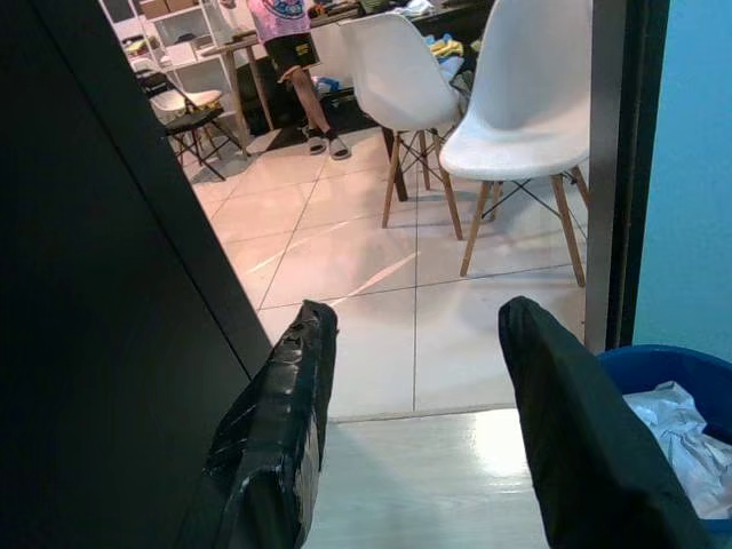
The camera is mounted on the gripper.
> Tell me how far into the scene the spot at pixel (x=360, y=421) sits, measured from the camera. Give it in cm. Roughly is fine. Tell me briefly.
The z-distance from the camera to the spot at pixel (x=360, y=421) is 107 cm.
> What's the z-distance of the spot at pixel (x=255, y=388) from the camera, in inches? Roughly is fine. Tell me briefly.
The spot at pixel (x=255, y=388) is at a depth of 3 in.
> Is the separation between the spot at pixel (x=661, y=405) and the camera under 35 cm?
nope
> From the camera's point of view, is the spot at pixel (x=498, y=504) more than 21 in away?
yep
